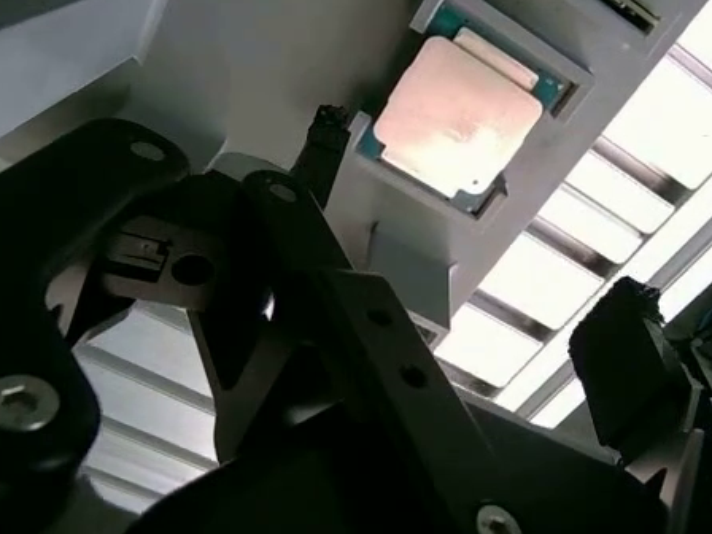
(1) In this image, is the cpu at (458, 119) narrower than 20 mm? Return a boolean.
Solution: False
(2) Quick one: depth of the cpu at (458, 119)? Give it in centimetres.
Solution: 19.8
